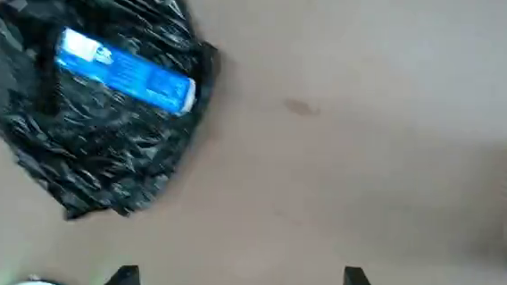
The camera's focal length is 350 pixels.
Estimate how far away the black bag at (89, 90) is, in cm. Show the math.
Actual span: about 33.7 cm
Edge pixels: (11, 147), (190, 18)
Span in the image = sqrt((190 - 11)^2 + (147 - 18)^2) = 221 px
Depth = focal length * actual span / span in the image = 350 * 33.7 / 221 = 53.4 cm
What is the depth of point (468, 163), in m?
0.661
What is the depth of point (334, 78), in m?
0.579
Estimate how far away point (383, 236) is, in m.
0.700
